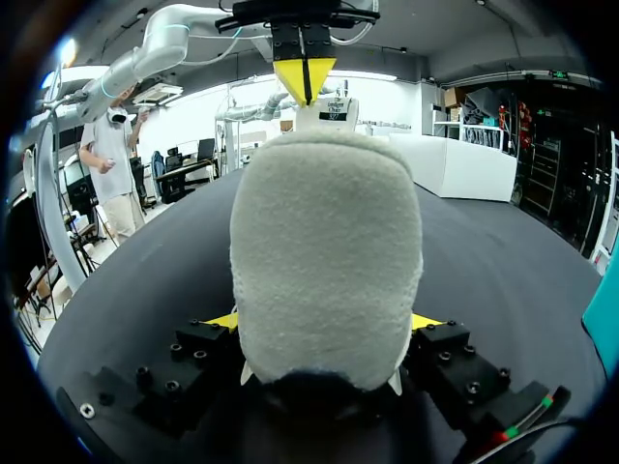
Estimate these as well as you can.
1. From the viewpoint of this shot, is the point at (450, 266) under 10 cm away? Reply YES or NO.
NO
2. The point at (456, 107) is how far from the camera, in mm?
about 3090 mm
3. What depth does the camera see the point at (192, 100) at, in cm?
about 337 cm
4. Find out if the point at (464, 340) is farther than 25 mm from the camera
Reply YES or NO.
YES
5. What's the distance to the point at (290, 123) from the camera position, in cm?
about 379 cm
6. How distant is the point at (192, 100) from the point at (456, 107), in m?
about 6.24 m
